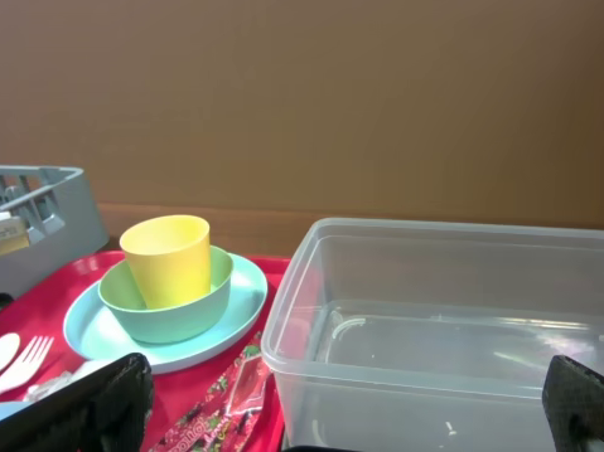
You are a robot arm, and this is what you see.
range to the yellow cup from gripper tips - 32 cm
the white spoon lateral displacement from the fingertips - 29 cm to the left
approach-axis distance from the fingertips to the blue plate seen at (97, 339) - 21 cm
the white spoon offset from the gripper tips along pointing direction - 19 cm
